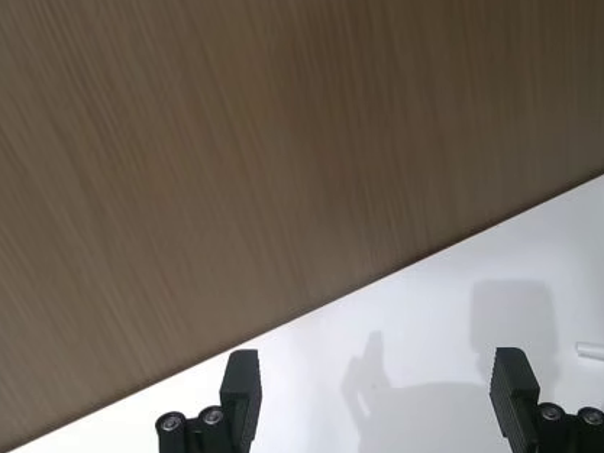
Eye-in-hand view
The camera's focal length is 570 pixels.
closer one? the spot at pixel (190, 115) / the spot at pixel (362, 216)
the spot at pixel (190, 115)
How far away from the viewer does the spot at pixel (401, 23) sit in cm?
37.0 cm
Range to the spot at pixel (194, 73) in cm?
33.8 cm
